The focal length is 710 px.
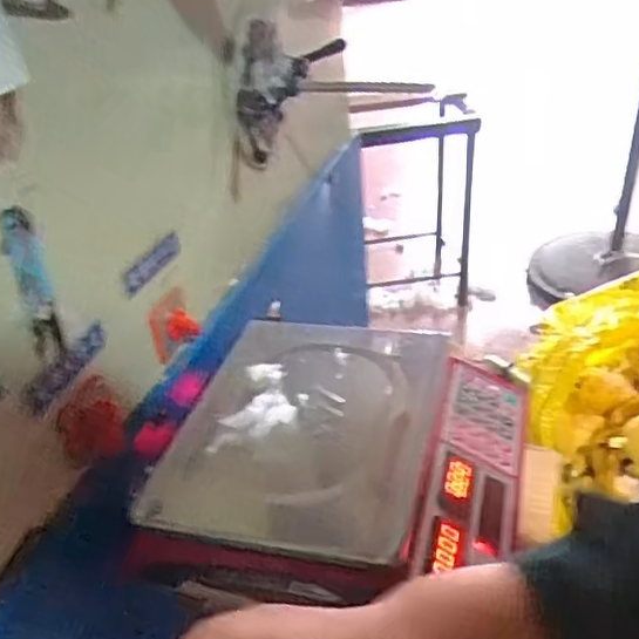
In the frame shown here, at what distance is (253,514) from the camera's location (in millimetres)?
799

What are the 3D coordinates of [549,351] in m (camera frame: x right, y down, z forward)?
(0.369, 0.051, 1.146)

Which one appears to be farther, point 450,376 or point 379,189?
point 379,189

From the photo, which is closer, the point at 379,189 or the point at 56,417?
the point at 56,417

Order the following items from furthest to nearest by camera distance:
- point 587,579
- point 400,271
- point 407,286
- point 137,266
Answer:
point 400,271, point 407,286, point 137,266, point 587,579

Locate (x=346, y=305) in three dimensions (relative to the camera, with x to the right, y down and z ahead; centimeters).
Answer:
(6.6, -3.5, 174.4)

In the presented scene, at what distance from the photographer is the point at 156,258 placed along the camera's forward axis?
0.68 m

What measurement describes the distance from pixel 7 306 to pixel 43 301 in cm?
2.7

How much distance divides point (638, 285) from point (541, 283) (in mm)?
393

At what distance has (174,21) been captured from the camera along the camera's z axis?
0.67 metres

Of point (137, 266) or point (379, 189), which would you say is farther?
point (379, 189)

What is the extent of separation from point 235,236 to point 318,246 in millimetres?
736

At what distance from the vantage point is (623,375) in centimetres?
124.7

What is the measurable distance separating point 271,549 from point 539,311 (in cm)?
132.8

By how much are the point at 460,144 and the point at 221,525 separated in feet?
3.53

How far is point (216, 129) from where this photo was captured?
779 millimetres

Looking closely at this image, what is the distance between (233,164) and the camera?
32.62 inches

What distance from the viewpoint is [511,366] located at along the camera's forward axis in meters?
1.38

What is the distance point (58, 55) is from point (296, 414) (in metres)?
0.35

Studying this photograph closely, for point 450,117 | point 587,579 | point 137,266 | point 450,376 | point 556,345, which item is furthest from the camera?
point 450,117

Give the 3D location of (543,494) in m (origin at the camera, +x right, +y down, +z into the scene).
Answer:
(0.227, 0.177, 0.724)

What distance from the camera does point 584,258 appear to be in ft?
5.87

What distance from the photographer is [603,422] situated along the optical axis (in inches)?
46.14
